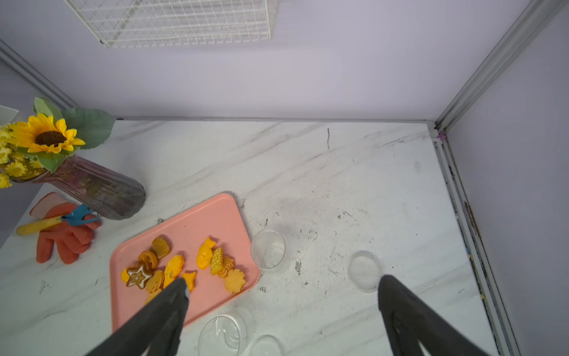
Input: How far away is the pink tray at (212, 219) from the hand's fingertips, in m?
Output: 0.434
